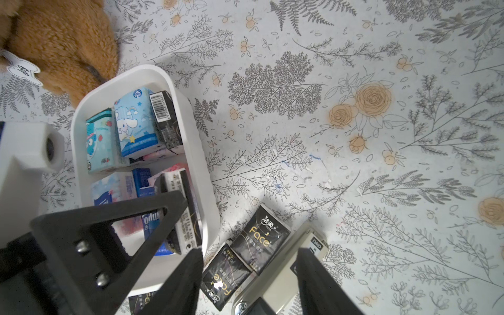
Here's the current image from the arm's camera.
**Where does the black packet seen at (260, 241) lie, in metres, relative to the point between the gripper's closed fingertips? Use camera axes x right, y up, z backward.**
[0.012, -0.042, -0.114]

